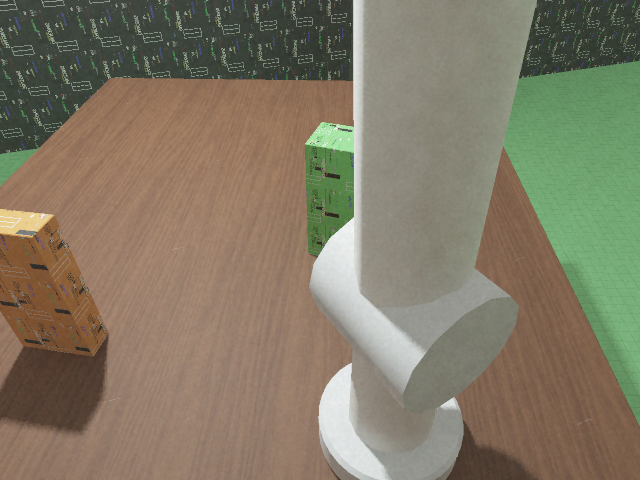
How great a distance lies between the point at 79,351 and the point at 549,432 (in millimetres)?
505

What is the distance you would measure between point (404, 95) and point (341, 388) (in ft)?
1.092

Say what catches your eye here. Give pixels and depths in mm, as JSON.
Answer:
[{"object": "box", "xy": [45, 287], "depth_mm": 472}]

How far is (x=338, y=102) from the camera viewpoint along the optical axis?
1.057 meters

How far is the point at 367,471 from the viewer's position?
40.6cm

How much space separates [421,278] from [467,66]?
125 millimetres

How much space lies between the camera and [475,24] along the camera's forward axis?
0.184m

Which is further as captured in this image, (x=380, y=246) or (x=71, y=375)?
(x=71, y=375)

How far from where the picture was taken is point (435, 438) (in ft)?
1.405

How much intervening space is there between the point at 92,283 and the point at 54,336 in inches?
4.52

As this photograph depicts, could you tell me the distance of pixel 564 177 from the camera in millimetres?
2541

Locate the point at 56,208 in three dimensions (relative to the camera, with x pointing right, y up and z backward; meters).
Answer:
(-0.420, 0.050, -0.761)

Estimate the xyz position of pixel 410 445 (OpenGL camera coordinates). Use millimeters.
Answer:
(78, -177, -412)

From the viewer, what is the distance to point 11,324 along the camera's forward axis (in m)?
0.527

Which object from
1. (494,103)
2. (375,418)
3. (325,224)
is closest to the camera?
(494,103)

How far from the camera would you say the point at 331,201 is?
60.1 cm

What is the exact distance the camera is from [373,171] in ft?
0.811

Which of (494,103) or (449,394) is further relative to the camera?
(449,394)
